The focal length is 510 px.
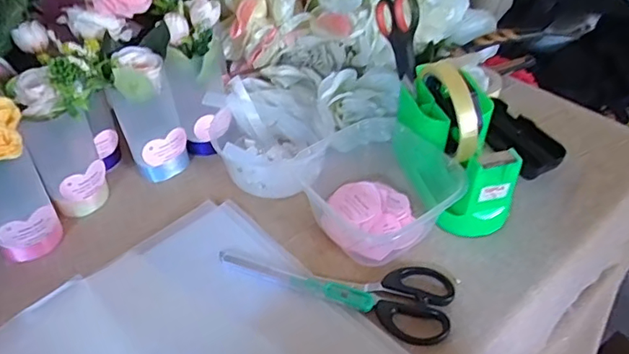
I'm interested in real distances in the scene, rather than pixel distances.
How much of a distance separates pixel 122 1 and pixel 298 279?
276mm

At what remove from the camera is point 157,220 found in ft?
1.52

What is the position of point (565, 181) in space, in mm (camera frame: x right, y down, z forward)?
(231, 4, 482)

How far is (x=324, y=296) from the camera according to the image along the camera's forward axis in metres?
0.40

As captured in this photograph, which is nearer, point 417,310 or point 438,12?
point 417,310

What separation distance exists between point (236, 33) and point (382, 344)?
0.34 meters

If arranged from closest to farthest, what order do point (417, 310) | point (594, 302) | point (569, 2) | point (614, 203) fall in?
1. point (417, 310)
2. point (614, 203)
3. point (594, 302)
4. point (569, 2)

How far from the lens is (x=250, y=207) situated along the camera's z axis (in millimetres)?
469

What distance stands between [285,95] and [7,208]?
27.1 centimetres

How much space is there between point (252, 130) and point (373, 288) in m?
0.20

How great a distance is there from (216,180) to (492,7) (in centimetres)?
103.7

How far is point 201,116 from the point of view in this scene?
489mm

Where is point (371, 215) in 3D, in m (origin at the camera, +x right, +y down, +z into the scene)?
(0.048, 0.033, 0.441)

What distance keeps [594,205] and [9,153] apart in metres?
0.49

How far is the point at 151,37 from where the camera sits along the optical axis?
17.36 inches

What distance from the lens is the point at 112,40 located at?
1.432ft

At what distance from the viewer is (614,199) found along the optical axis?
1.594ft

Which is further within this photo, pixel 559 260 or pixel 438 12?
pixel 438 12

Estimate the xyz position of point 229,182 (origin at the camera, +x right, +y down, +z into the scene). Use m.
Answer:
(-0.081, 0.006, 0.486)

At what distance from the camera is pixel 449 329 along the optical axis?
378mm

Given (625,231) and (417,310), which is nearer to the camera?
(417,310)

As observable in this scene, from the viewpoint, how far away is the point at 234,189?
18.92 inches

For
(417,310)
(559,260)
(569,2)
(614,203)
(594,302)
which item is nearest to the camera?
(417,310)
